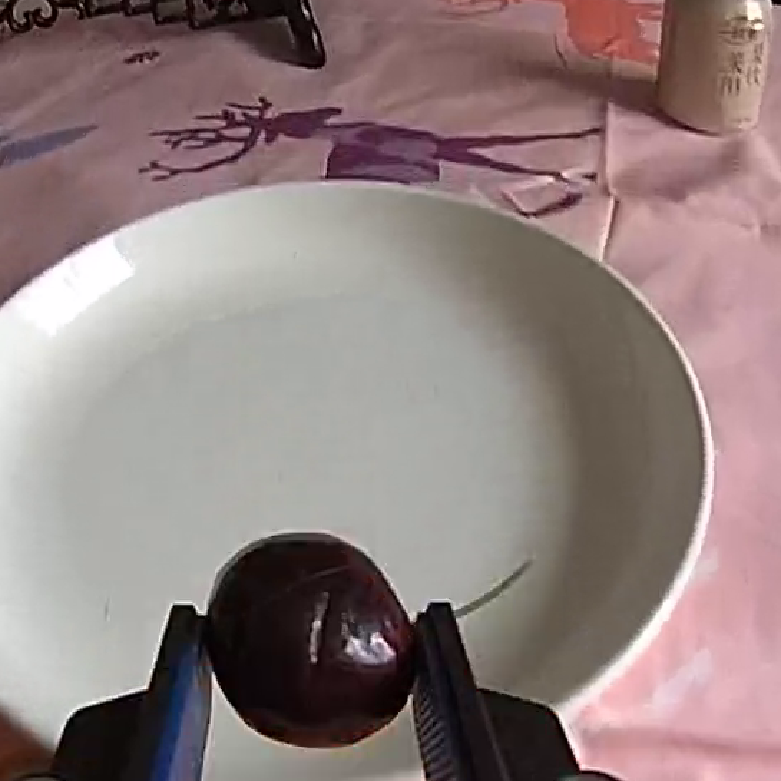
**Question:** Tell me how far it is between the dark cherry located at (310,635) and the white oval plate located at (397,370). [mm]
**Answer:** 219

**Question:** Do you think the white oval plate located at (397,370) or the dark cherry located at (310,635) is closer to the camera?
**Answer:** dark cherry

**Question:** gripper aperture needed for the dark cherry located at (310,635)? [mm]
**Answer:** 27

